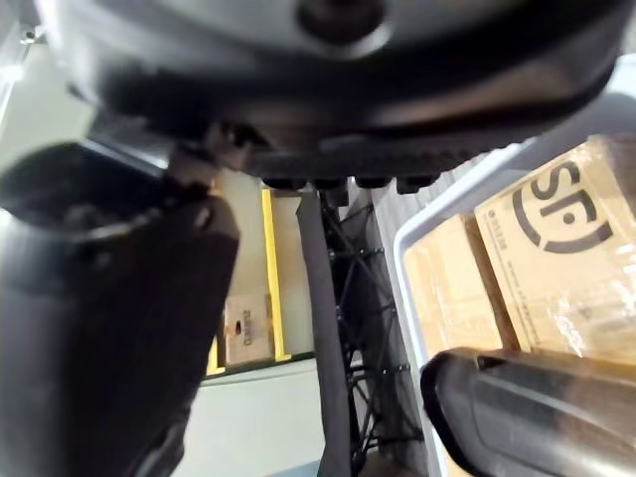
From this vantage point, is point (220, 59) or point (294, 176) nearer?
point (220, 59)

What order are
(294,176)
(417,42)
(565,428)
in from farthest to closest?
(565,428) → (294,176) → (417,42)

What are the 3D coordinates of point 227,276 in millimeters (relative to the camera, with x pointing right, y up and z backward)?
(-22, -7, -67)

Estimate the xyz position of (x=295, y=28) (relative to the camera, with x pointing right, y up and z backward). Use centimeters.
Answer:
(-0.4, 3.0, -4.1)

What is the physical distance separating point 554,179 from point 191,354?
0.266 m

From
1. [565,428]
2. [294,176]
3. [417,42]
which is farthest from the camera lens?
[565,428]

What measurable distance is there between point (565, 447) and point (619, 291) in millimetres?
103

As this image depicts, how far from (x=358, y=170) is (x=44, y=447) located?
7.3cm

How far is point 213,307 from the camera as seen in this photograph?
0.211 ft

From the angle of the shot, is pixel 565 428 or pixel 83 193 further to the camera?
pixel 565 428

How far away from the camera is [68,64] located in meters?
0.045

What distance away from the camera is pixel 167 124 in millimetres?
52

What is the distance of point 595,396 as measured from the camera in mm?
167

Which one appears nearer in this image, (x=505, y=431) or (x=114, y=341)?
(x=114, y=341)

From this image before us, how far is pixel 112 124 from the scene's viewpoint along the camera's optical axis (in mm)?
52

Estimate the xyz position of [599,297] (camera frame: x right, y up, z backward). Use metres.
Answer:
(0.185, -0.034, -0.201)

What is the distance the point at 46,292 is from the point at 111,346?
0.013 meters

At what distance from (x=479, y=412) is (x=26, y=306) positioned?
10.98 inches

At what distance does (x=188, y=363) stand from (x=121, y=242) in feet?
0.095

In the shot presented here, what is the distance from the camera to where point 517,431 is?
20.2cm

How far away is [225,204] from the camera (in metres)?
0.063

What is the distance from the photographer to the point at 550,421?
0.597 ft

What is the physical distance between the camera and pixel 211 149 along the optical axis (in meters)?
0.058
